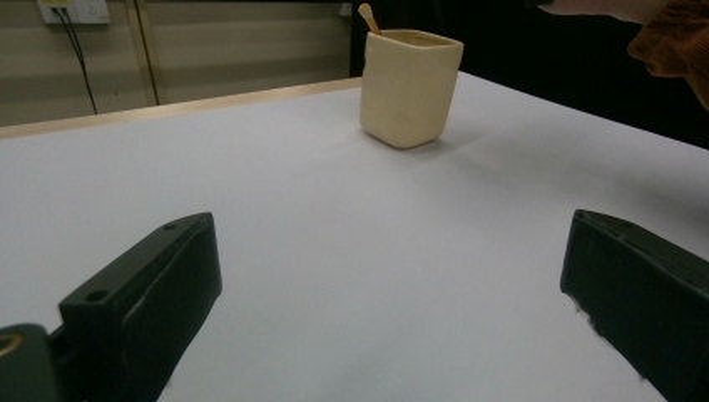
Which is closest to the camera between the surface at [497, 56] and the surface at [609, 143]?
A: the surface at [609, 143]
B: the surface at [497, 56]
A
From this vantage point, how far off is the surface at [517, 252]?
A: 0.278m
B: 0.419m
A
Which is nearer in depth, the surface at [30, 87] or the surface at [591, 191]?
A: the surface at [591, 191]
B: the surface at [30, 87]
A
Checking: how far is the surface at [557, 231] from my camera right now?
A: 0.163m
B: 0.303m
B
how far away is the surface at [497, 56] from the surface at [517, 252]
A: 1.018m
B: 0.602m
A
Please give distance of the surface at [591, 191] from the surface at [574, 151].
A: 0.102m
B: 0.215m
A
